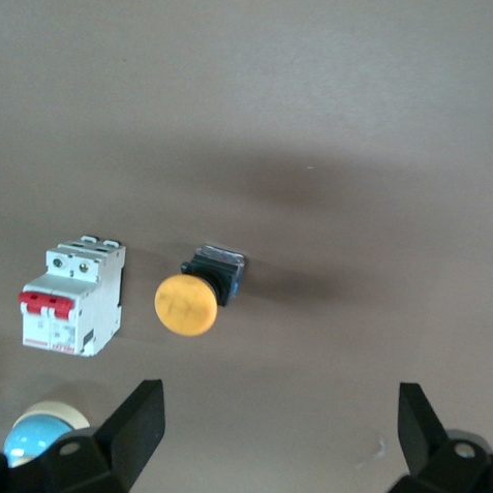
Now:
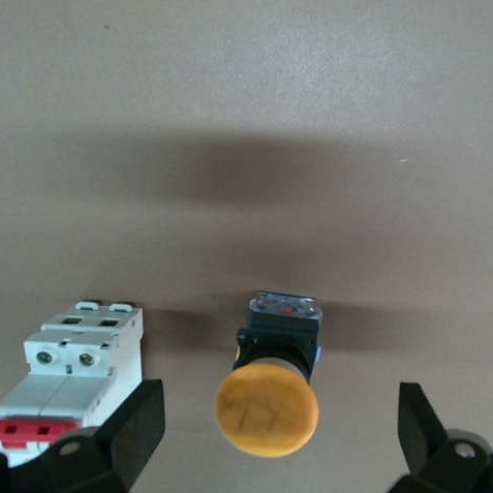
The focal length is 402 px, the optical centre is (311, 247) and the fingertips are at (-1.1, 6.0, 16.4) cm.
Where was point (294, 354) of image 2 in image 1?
[214, 281]
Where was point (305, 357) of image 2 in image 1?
[221, 284]
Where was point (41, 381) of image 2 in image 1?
[54, 277]
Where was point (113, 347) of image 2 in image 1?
[101, 264]
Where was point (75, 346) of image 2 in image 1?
[78, 258]
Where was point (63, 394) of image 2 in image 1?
[67, 285]
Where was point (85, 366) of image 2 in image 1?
[82, 272]
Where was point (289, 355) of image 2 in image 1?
[210, 280]
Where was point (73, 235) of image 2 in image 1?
[86, 190]
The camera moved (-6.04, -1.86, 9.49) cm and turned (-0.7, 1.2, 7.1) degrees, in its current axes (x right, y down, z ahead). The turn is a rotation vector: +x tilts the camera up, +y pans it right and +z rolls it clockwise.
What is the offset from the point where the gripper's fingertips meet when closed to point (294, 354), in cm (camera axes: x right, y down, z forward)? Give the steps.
Match in image 1: (214, 281)
Lens distortion: small
Corrected for the turn = (214, 281) rotated by (0.7, -1.2, -7.1) degrees = (210, 289)
Shift in x = 210 − 294 = -84 px
Pixels from centre = 210 − 311 = -101 px
Depth = (focal length × move right − pixels from centre × move ahead) ÷ shift = (402 × (-6.04) − (-101) × 9.49) ÷ (-84) = (-2428.08 − (-958.49)) ÷ (-84) = -1469.59 ÷ (-84) = 17.5 cm
Right of the camera = (x − centre x) × depth ÷ focal length = (294 − 311) × 17.5 ÷ 402 = -0.7 cm
Down from the camera = (y − centre y) × depth ÷ focal length = (354 − 247) × 17.5 ÷ 402 = 4.7 cm
From the fingertips = (right, down, depth) − fingertips = (-0.7, 4.7, 17.5) − (-1.1, 6.0, 16.4) = (0.4, -1.3, 1.1) cm
Between the fingers? maybe
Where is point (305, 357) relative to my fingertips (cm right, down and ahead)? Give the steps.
Match in image 1: (221, 284)
Lens distortion: small
Corrected for the turn = (221, 284) rotated by (0.7, -1.2, -7.1) degrees = (217, 291)
Shift in x = 217 − 305 = -88 px
Pixels from centre = 217 − 311 = -94 px
Depth = (focal length × move right − pixels from centre × move ahead) ÷ shift = (402 × (-6.04) − (-94) × 9.49) ÷ (-88) = (-2428.08 − (-892.06)) ÷ (-88) = -1536.02 ÷ (-88) = 17.5 cm
Right of the camera = (x − centre x) × depth ÷ focal length = (305 − 311) × 17.5 ÷ 402 = -0.3 cm
Down from the camera = (y − centre y) × depth ÷ focal length = (357 − 247) × 17.5 ÷ 402 = 4.8 cm
From the fingertips = (right, down, depth) − fingertips = (-0.3, 4.8, 17.5) − (-1.1, 6.0, 16.4) = (0.8, -1.2, 1.1) cm
Between the fingers? maybe
